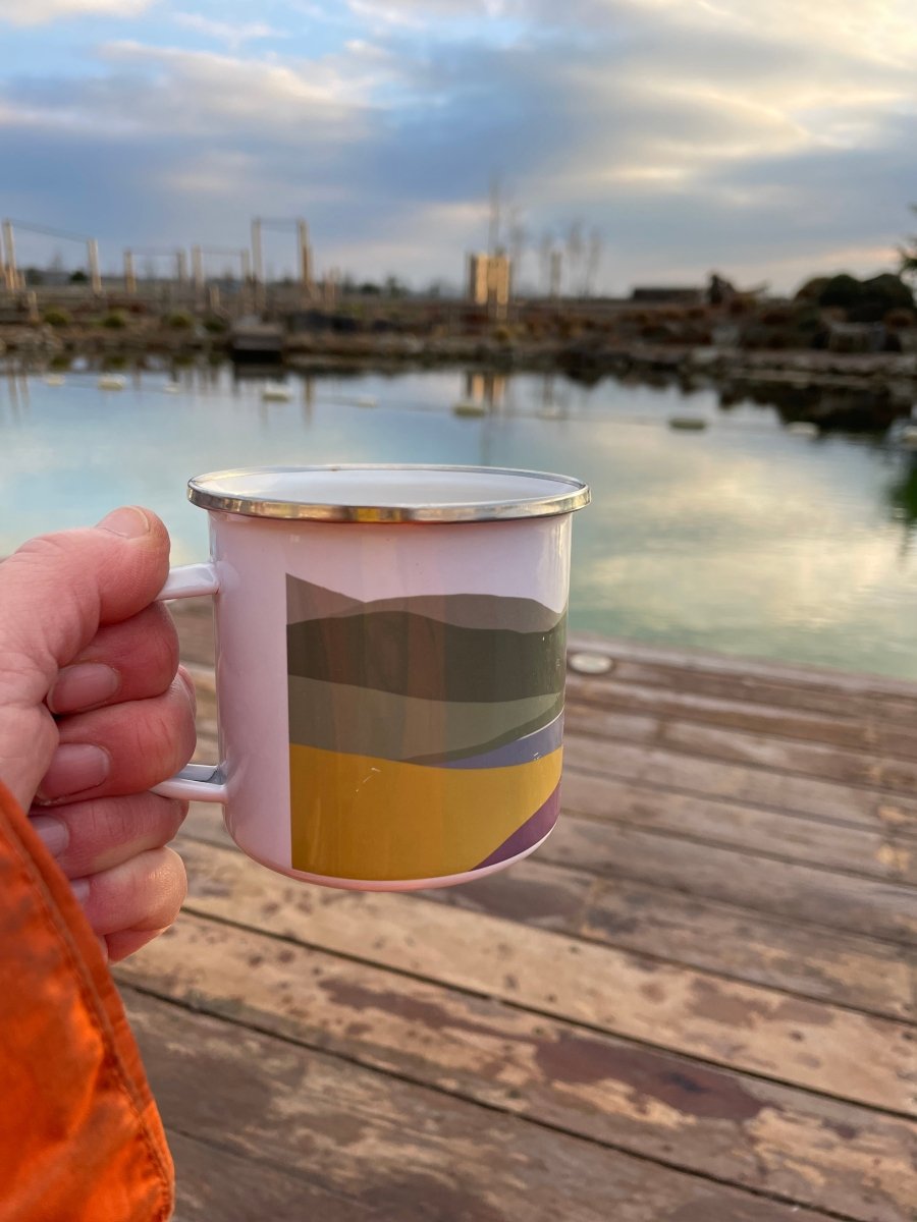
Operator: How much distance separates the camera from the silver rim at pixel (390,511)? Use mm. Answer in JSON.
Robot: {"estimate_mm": 228}
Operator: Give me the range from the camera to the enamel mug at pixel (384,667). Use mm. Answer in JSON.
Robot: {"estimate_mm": 239}
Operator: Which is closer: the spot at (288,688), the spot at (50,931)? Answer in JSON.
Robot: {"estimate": "spot at (50,931)"}
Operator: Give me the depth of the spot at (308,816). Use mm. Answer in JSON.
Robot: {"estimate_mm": 252}
